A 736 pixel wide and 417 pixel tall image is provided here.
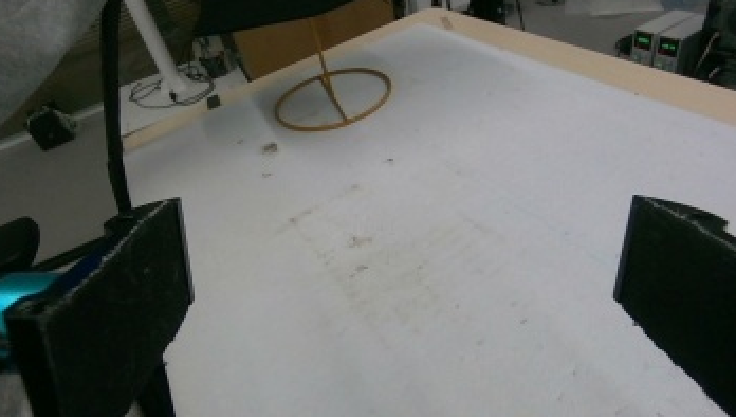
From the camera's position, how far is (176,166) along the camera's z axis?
1.850ft

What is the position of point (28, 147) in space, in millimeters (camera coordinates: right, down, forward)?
(-1992, -359, 2604)

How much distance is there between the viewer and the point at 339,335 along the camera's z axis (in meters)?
0.323

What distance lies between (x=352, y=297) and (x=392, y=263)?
0.140 feet

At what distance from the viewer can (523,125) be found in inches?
18.57

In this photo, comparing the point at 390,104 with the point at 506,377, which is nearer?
the point at 506,377

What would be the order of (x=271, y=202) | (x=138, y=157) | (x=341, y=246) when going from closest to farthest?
(x=341, y=246) → (x=271, y=202) → (x=138, y=157)

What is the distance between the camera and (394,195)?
0.430 metres

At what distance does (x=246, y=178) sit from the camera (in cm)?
50.6

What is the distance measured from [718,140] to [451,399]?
323mm

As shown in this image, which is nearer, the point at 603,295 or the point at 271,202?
the point at 603,295

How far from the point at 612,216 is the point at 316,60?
528 mm

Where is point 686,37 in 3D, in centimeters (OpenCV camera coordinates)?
(105.6, -56.9, 153.6)

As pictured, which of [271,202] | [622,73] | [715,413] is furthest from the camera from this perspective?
[622,73]

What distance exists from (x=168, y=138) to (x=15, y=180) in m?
2.278

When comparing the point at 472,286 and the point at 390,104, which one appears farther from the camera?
the point at 390,104

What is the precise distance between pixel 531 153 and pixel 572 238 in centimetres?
11.5

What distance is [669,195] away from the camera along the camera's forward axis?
0.359 metres

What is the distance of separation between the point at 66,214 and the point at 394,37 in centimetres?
183.7

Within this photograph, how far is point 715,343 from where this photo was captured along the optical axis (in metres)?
0.072

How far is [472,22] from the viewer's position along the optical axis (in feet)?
2.433

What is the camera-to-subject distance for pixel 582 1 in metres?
2.452

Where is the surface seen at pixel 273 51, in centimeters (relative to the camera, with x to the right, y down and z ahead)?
(-40.6, -67.5, 195.1)
